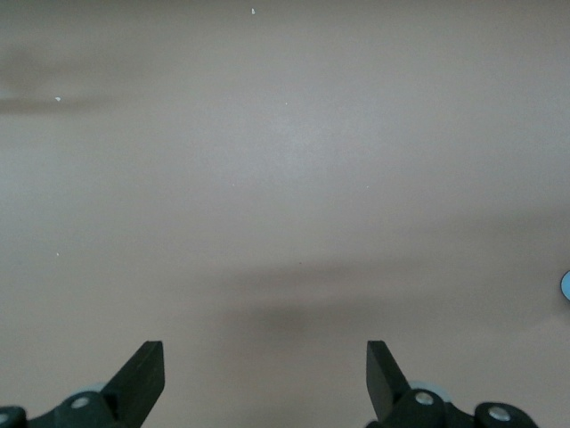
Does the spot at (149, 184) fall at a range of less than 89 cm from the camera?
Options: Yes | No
Yes

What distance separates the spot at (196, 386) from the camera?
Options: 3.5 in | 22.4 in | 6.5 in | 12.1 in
22.4 in

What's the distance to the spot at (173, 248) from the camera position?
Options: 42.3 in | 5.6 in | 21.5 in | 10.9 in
21.5 in

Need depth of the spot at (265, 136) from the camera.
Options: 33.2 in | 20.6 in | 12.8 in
20.6 in

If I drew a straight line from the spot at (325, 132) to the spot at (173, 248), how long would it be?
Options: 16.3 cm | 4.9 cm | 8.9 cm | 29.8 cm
29.8 cm

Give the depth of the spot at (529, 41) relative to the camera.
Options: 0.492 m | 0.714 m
0.492 m

